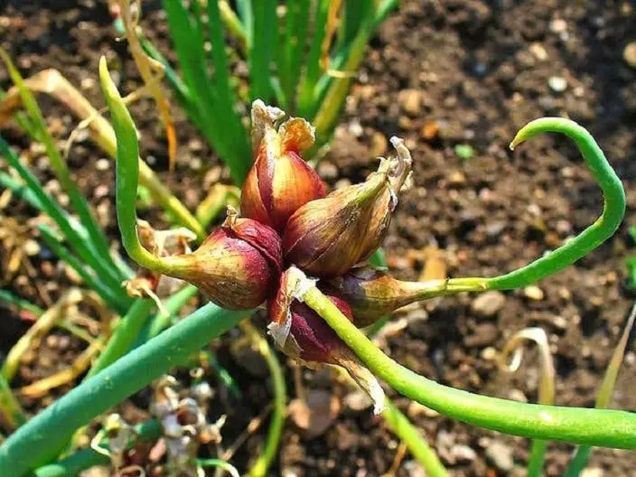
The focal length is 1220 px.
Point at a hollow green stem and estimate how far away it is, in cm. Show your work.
Pixel: (130, 180)
Endpoints: (103, 57), (148, 268)
Size in pixels = √((148 − 103)² + (268 − 57)²) = 216 px
Real size ≈ 3.8 cm
Distance = focal length × real size ÷ size in pixels = 1220 × 3.8 ÷ 216 = 21.5 cm
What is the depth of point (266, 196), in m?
0.258
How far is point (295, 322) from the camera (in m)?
0.239
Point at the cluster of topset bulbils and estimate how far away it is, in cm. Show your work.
Pixel: (301, 241)
Endpoints: (301, 119), (303, 360)
Size in pixels = √((303 − 301)² + (360 − 119)²) = 241 px
Real size ≈ 4.9 cm
Distance = focal length × real size ÷ size in pixels = 1220 × 4.9 ÷ 241 = 24.8 cm
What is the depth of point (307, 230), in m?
0.247
